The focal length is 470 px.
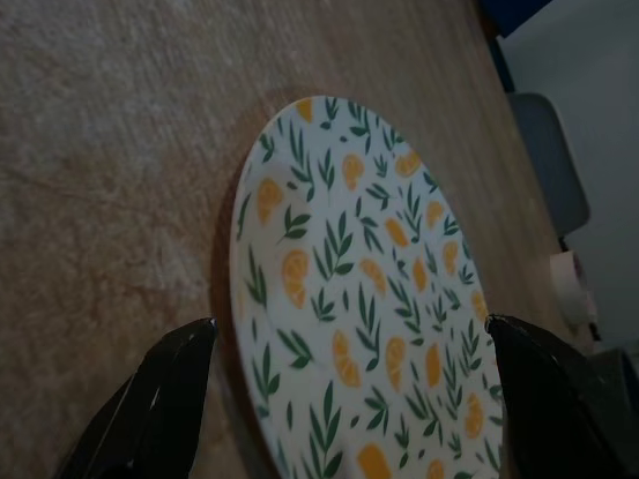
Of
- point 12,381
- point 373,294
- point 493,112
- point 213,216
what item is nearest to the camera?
point 12,381

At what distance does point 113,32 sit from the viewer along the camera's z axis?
123mm

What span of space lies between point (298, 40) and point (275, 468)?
0.557ft

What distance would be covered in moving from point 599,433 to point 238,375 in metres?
0.09

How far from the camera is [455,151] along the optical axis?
14.38 inches

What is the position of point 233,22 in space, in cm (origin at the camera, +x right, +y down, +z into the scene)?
(-3.1, -7.9, 16.9)

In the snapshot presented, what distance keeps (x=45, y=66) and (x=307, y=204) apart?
0.09m

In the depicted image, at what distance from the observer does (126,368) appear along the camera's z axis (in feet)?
0.33

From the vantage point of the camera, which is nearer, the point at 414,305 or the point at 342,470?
the point at 342,470

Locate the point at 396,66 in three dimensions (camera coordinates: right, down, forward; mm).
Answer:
(51, -113, 307)

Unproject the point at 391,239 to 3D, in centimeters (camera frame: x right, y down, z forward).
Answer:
(3.3, 0.0, 21.8)

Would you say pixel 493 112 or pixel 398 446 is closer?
pixel 398 446

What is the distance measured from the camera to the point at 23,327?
8.6 centimetres

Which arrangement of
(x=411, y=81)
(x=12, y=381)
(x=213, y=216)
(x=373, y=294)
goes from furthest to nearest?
(x=411, y=81)
(x=373, y=294)
(x=213, y=216)
(x=12, y=381)

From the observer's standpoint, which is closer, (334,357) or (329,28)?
(334,357)

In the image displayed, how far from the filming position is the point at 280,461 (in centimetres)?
11.5

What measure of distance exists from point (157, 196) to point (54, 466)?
6.4 centimetres

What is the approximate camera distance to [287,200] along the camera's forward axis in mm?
160

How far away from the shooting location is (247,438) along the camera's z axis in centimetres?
12.2

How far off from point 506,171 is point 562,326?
0.551ft

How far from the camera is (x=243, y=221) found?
0.14 metres

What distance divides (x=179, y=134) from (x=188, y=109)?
0.41 inches

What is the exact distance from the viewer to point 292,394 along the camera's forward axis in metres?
0.13
